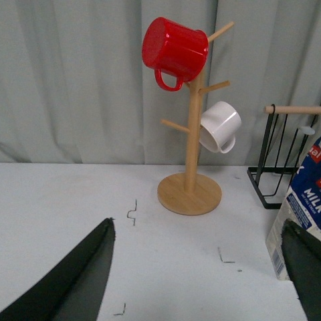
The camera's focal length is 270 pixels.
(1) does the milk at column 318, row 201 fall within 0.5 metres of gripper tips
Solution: Yes
